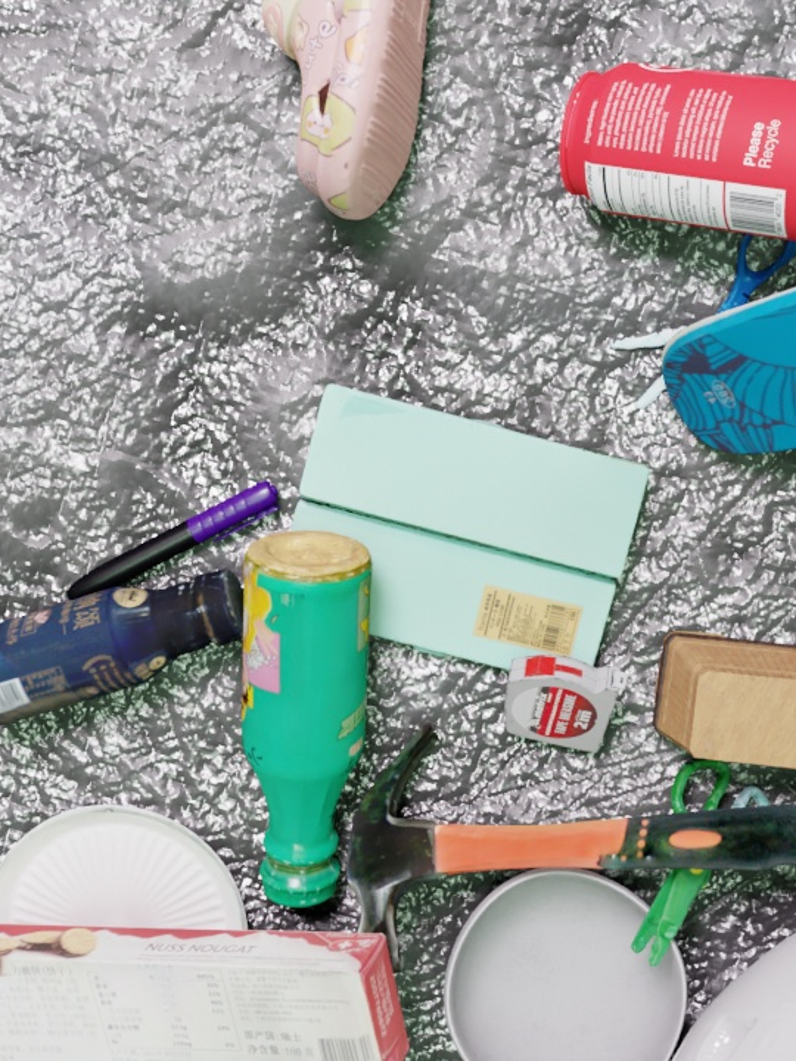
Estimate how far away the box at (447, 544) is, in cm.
75.3
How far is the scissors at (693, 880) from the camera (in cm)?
75.5
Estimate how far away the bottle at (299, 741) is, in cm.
74.3
